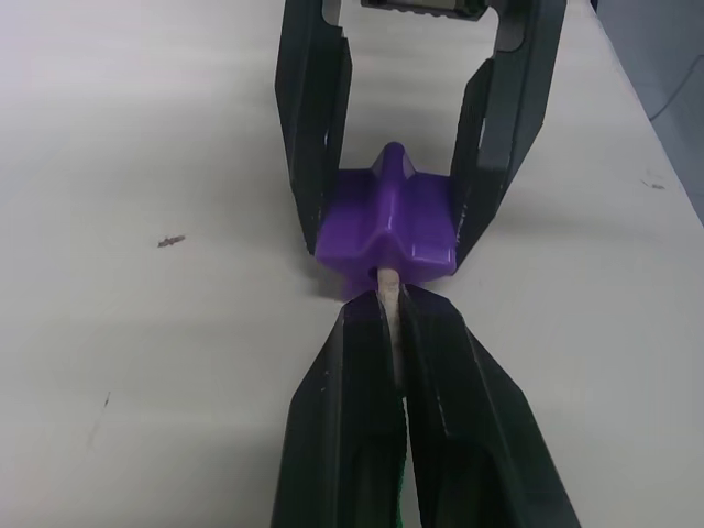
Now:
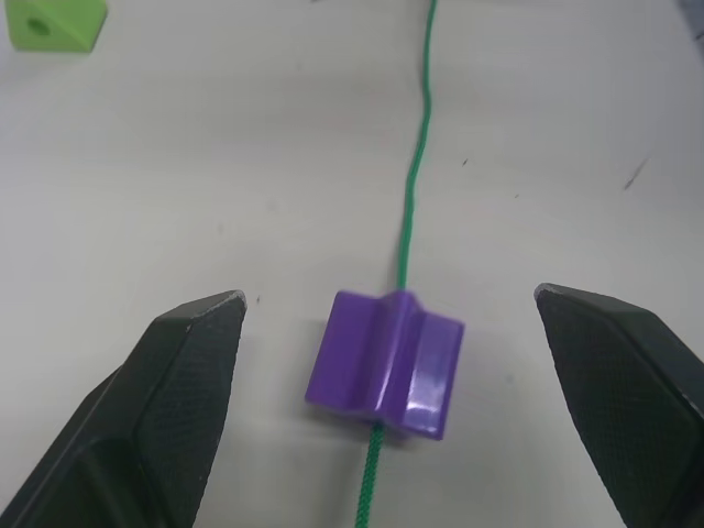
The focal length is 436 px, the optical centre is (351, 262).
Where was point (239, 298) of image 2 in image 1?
moved
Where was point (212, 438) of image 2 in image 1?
on the gripper
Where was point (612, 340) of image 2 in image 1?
on the gripper
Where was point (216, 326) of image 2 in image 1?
on the gripper
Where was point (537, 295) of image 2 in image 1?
moved
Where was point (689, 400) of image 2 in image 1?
on the gripper
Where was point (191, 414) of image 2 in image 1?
on the gripper
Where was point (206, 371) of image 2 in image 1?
on the gripper
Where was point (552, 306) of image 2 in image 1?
on the gripper
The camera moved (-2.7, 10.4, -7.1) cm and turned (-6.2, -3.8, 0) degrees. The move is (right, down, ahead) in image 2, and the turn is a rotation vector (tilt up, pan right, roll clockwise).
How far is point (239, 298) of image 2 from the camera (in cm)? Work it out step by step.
Same point in image 1: it moved, so can't triangulate
Estimated depth ≈ 9.5 cm
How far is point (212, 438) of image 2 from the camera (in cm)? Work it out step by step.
Same point in image 1: it moves with the camera, so can't triangulate
Estimated depth ≈ 7.9 cm
